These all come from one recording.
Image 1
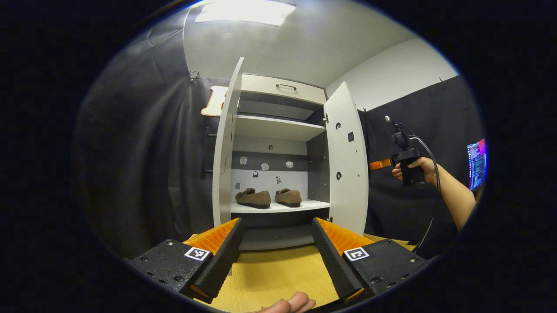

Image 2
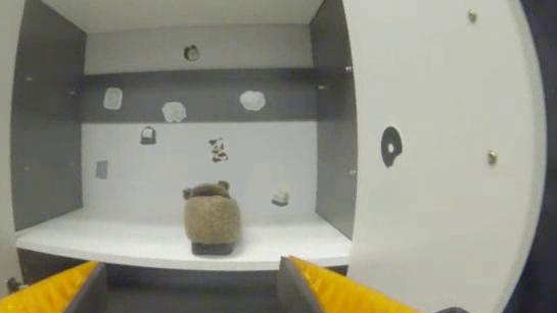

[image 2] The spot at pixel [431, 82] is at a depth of 22.9 centimeters.
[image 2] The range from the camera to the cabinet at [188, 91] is 64.1 centimeters.
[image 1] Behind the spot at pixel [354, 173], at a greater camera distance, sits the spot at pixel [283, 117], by 43.7 centimeters.
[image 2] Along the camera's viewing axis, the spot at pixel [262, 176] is 66.3 centimeters out.
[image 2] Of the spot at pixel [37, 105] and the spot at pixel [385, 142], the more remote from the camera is the spot at pixel [37, 105].
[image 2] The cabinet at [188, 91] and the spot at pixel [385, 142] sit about 45.6 centimeters from each other.
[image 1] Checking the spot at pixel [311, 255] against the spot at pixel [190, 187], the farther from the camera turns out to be the spot at pixel [190, 187].
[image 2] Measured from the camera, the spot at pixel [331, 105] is 56.2 centimeters away.
